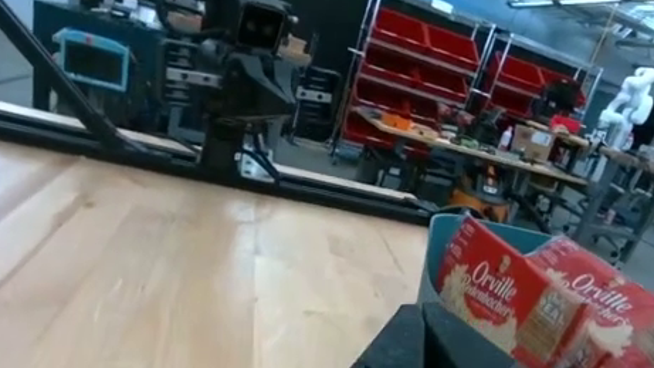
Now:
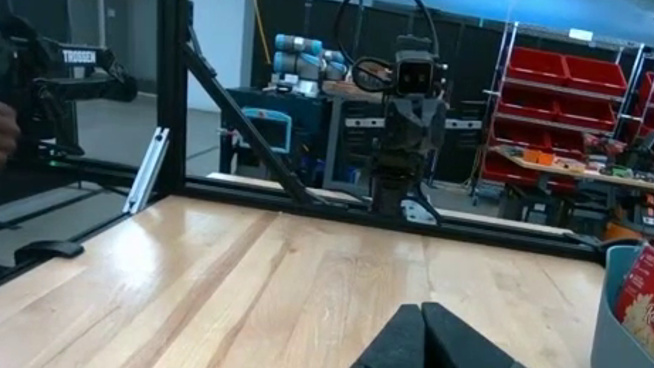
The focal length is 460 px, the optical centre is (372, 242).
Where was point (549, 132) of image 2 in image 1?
[408, 98]
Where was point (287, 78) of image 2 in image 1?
[125, 2]
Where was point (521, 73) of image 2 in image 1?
[385, 35]
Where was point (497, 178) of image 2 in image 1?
[356, 139]
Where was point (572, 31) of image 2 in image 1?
[434, 1]
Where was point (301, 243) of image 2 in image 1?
[103, 196]
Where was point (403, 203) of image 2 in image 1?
[237, 157]
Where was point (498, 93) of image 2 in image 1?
[363, 53]
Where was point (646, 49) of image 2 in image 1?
[497, 29]
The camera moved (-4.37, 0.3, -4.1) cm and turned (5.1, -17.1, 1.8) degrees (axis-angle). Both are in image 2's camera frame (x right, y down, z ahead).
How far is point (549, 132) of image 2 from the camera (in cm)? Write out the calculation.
In image 1: (408, 98)
Lens distortion: small
With the camera's turn undone = (408, 98) rotated by (-5.1, 17.1, -1.8) degrees = (547, 130)
Disparity in x = 547 − 549 = -2 px, too small to triangulate
Depth by eye ≈ 358.8 cm
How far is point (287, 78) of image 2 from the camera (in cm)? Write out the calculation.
In image 1: (125, 2)
Lens distortion: small
With the camera's turn undone = (125, 2) rotated by (-5.1, 17.1, -1.8) degrees = (282, 78)
Disparity in x = 282 − 287 = -5 px, too small to triangulate
Depth by eye ≈ 285.3 cm
